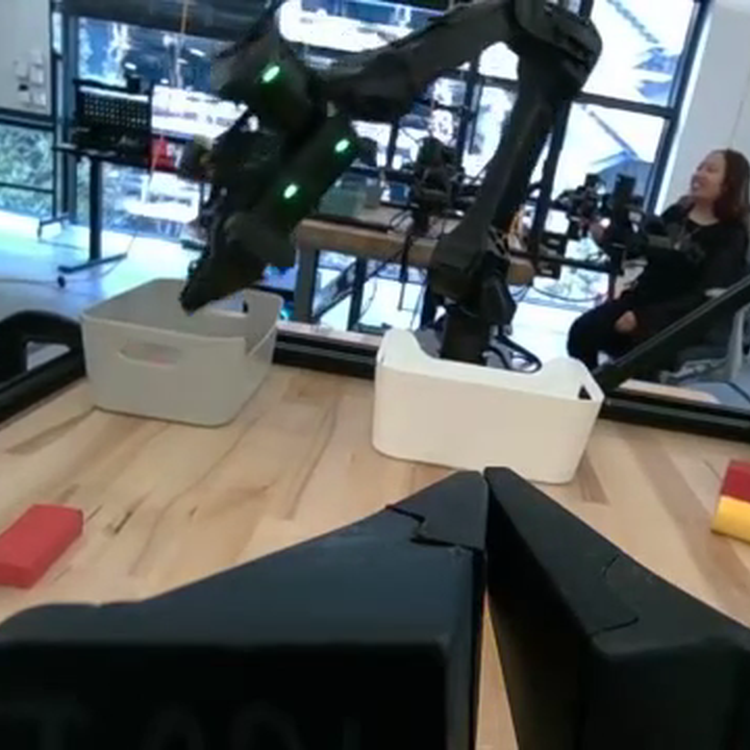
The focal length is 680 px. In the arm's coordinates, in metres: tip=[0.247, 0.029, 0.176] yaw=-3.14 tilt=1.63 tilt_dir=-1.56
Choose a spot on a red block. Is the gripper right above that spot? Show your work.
Red block: pixel (23, 551)
Going straight down, the gripper lands: below the picture
Error right in the picture ≈ -0.203 m
Error up in the picture ≈ 0.229 m
Picture right, in the arm's axes = (cos(yaw), sin(yaw)) = (cos(-3.14), sin(-3.14)) = (-1.000, -0.002)
Picture up, in the arm's axes = (-sin(yaw), cos(yaw)) = (0.002, -1.000)
Move = error right · picture right + error up · picture up = -0.203 · (-1.000, -0.002) + 0.229 · (0.002, -1.000) = (0.203, -0.229) m
Target = tip + move = (0.247, 0.029) + (0.203, -0.229) = (0.450, -0.200) m
Distance to move = √(0.203² + (-0.229)²) = 0.306 m
Lined up (within 0.02 m)? 0.306 ≥ 0.02, so no
